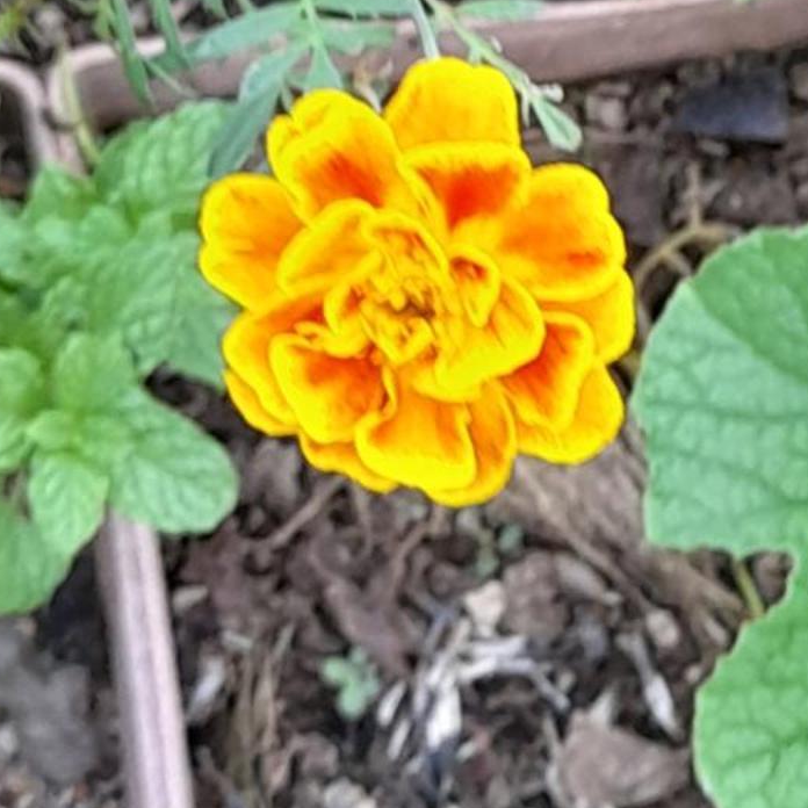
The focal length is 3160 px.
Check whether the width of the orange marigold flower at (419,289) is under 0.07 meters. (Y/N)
Y
